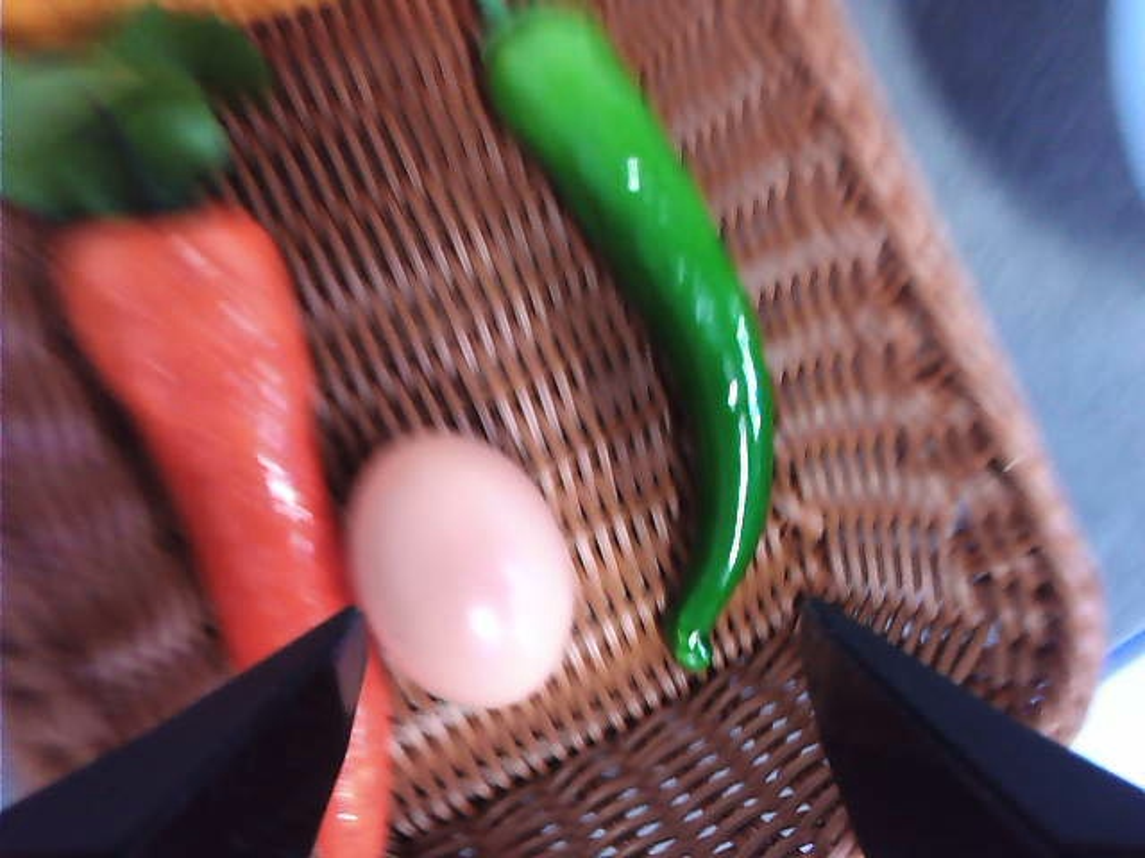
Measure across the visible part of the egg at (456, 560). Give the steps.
Actual span ≈ 6.1 cm
Opposite edges: (400, 440), (520, 697)
Apparent span = √((520 − 400)² + (697 − 440)²) = 284 px
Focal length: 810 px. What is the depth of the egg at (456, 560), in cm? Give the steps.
Depth = focal length × actual span ÷ apparent span = 810 × 6.1 ÷ 284 = 17.4 cm
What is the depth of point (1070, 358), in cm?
26.2
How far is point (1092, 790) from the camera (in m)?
0.075
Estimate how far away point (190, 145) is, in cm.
15.7
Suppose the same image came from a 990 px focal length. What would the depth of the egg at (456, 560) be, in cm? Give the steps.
Depth = focal length × actual span ÷ apparent span = 990 × 6.1 ÷ 284 = 21.3 cm
